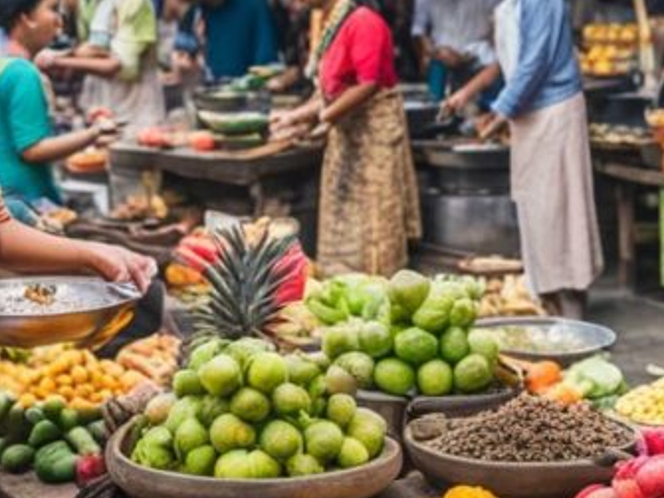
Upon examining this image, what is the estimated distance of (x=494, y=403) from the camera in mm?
3455

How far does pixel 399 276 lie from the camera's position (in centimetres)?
359

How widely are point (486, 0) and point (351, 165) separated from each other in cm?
348

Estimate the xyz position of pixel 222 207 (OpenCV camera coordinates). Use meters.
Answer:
(-0.62, -0.24, 9.33)

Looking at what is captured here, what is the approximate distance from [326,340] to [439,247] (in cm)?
518

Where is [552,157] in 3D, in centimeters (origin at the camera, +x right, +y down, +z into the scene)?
(115, -48, 811)

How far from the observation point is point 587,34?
11.5m

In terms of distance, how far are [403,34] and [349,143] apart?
6257mm

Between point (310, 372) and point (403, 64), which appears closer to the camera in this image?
point (310, 372)

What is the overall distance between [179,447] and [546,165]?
5322 mm

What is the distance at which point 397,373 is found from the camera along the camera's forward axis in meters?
3.48

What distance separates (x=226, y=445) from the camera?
2992 millimetres

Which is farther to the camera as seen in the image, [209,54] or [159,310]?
[209,54]

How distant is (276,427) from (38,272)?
0.76 meters

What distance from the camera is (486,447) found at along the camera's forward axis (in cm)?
301

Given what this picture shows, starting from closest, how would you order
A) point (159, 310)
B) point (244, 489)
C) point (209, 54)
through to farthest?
point (244, 489)
point (159, 310)
point (209, 54)

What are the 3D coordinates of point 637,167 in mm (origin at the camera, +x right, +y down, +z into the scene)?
(1786, -481, 9027)

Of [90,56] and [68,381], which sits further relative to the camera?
[90,56]

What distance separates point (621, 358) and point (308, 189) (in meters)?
2.19

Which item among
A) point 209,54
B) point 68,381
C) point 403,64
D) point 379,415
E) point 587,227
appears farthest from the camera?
point 403,64

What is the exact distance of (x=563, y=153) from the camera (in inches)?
319

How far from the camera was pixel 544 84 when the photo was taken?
8037 millimetres

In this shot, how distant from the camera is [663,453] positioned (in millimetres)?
2775
